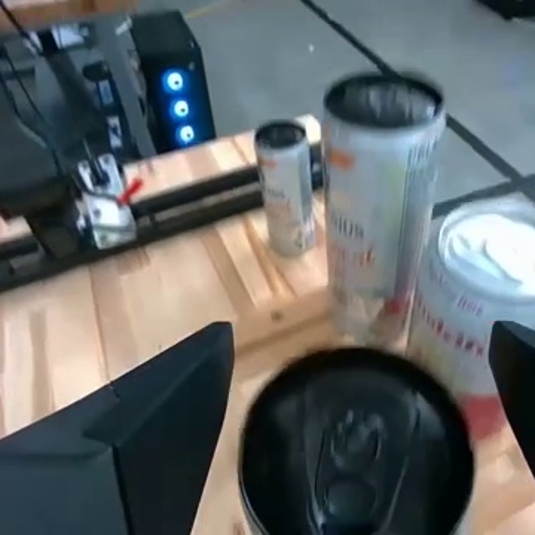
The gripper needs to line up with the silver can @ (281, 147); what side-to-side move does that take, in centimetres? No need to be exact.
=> Left by 6 centimetres
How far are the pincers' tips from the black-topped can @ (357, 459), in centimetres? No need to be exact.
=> Approx. 3 centimetres
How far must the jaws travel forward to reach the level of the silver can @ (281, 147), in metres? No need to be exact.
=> Approx. 0.41 metres
